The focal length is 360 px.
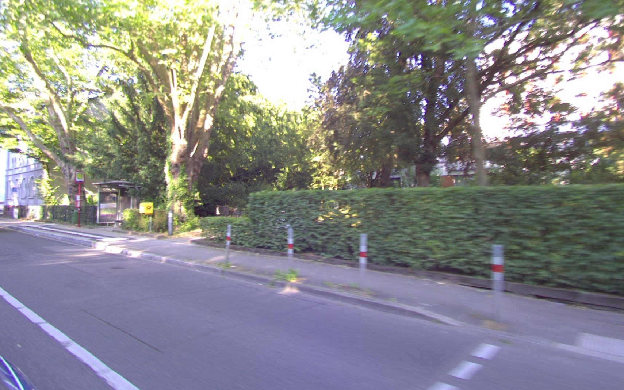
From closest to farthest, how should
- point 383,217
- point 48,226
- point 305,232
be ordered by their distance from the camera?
point 383,217 < point 305,232 < point 48,226

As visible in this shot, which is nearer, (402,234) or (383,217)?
(402,234)

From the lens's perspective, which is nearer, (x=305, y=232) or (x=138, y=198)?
(x=305, y=232)

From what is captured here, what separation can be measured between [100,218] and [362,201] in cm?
1706

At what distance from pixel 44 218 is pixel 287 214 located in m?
24.8

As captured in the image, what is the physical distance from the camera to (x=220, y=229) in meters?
11.8

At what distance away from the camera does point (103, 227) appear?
19631mm

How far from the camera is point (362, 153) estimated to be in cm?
1989

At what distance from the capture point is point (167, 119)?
16.7 meters

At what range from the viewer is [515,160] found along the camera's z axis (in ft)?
48.0

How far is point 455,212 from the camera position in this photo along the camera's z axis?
7.00 m

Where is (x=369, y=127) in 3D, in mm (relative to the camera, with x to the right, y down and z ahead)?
(2658, -3035, 16947)

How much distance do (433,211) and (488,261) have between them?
4.17 feet

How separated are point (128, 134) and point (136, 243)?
24.1 feet

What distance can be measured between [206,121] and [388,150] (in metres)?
8.59

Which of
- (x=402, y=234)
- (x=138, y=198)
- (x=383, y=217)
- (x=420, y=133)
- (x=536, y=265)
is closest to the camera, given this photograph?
(x=536, y=265)

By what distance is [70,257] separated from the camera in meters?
9.99

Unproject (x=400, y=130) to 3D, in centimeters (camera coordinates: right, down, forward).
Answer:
(385, -274, 1596)

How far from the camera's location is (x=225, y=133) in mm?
29740

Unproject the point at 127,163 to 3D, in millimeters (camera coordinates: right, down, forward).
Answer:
(-9574, -1615, 18704)

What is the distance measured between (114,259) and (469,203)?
30.5 ft

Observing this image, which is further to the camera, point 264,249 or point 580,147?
point 580,147

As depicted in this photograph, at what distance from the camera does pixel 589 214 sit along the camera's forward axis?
5713 mm
